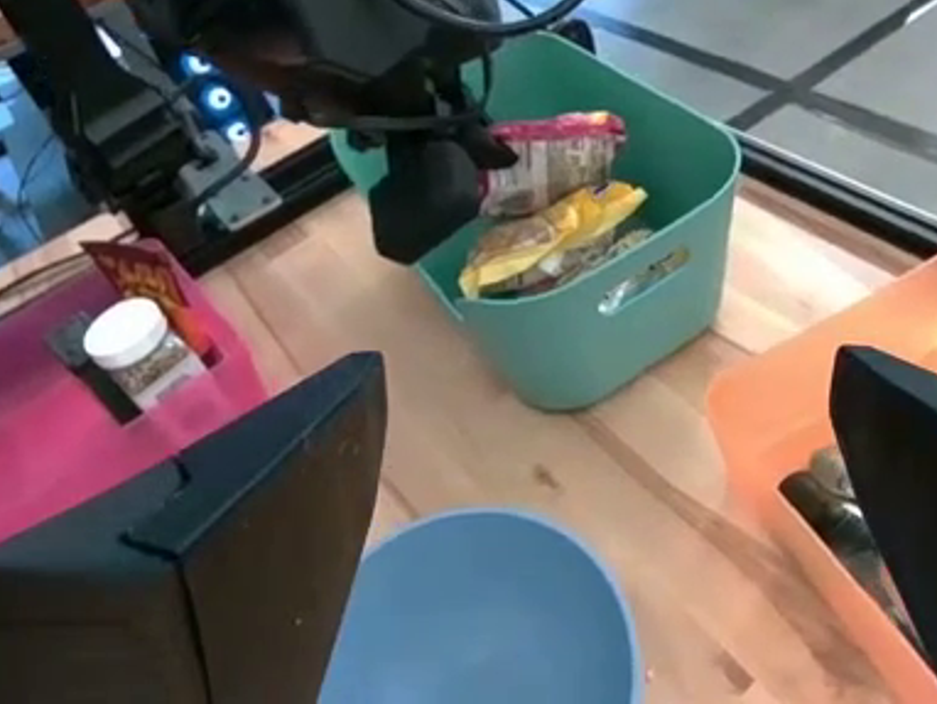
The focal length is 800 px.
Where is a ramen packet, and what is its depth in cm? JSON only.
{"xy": [565, 143], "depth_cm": 49.4}
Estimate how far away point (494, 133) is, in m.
0.478
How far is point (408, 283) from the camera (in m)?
0.611
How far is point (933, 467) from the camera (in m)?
0.085
